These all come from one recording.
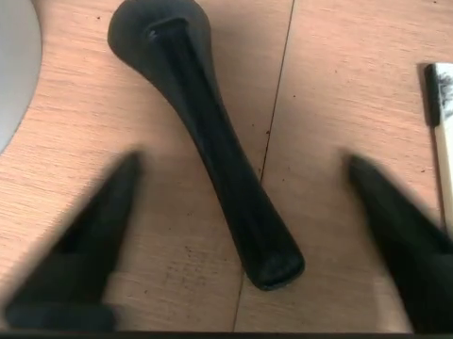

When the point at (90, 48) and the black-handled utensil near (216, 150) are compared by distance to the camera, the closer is the black-handled utensil near (216, 150).
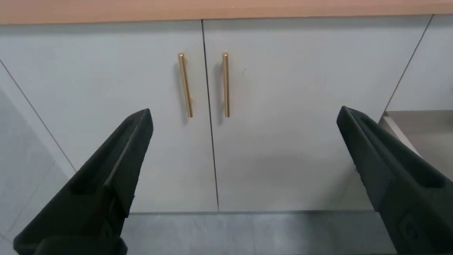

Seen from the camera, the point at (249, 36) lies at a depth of 16.6 inches.
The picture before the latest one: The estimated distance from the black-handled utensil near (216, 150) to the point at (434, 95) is 3.9 inches.
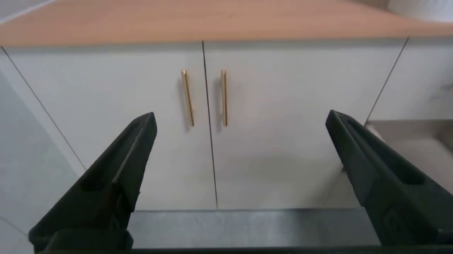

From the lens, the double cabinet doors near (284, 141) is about 23.4 inches away.
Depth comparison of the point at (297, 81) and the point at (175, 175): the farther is the point at (175, 175).
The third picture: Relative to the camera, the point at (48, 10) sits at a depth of 19.2 inches.
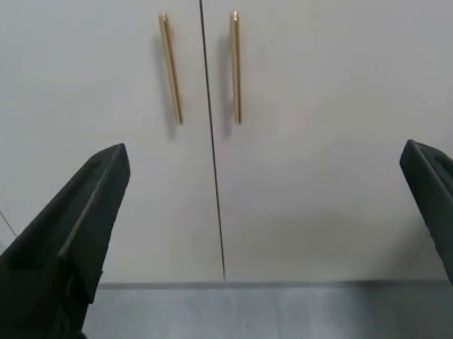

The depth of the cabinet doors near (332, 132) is 20.2 inches.
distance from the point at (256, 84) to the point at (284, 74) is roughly 1.5 inches
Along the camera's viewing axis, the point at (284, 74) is 17.9 inches out.
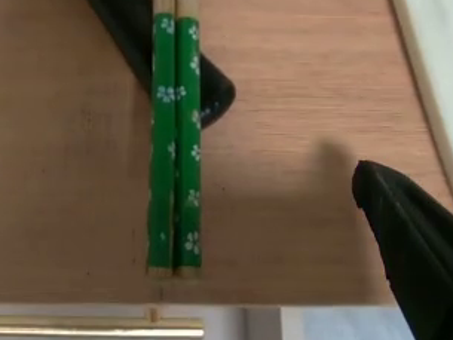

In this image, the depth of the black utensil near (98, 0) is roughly 5.6 inches.
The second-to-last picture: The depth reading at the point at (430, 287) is 33.6 inches.
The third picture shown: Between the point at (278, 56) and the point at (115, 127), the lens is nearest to the point at (278, 56).
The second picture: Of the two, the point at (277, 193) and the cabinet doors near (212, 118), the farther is the point at (277, 193).
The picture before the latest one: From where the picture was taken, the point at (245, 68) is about 17.7 inches away.
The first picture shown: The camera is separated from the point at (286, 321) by 4.4 inches.
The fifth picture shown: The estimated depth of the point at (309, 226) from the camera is 5.7 inches.
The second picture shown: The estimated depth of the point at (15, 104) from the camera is 19.6 inches.
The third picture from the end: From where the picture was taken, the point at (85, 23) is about 16.2 inches away.
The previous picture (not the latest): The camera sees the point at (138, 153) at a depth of 21.3 inches.
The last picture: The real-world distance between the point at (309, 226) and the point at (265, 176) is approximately 0.8 inches.
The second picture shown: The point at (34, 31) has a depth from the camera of 16.5 inches.
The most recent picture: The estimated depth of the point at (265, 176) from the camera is 5.8 inches.
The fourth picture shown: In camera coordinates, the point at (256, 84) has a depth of 18.2 inches.
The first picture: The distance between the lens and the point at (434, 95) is 5.2 inches.
